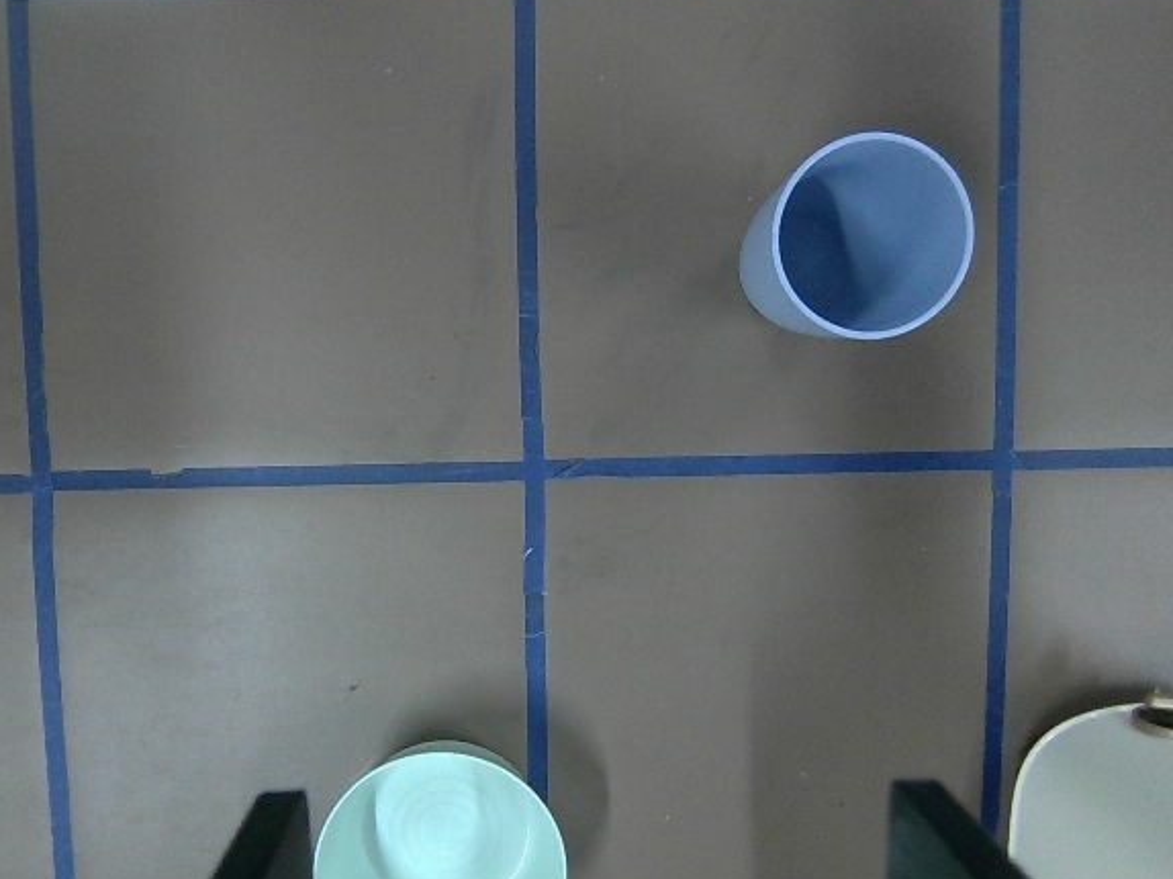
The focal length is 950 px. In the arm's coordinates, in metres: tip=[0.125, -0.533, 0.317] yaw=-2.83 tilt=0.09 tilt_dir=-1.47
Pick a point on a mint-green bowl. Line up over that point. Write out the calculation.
Mint-green bowl: at (440, 853)
Where the gripper would land: (539, 563)
Offset right in the picture ≈ -0.054 m
Offset up in the picture ≈ -0.149 m
Picture right, in the arm's axes = (cos(yaw), sin(yaw)) = (cos(-2.83), sin(-2.83)) = (-0.952, -0.307)
Picture up, in the arm's axes = (-sin(yaw), cos(yaw)) = (0.307, -0.952)
Move = offset right * picture right + offset up * picture up = -0.054 * (-0.952, -0.307) + (-0.149) * (0.307, -0.952) = (0.006, 0.158) m
Target = tip + move = (0.125, -0.533) + (0.006, 0.158) = (0.131, -0.375) m
Length of the move = sqrt(0.006^2 + 0.158^2) = 0.158 m
Lined up to begin with (within 0.02 m)? 0.158 >= 0.02, so no
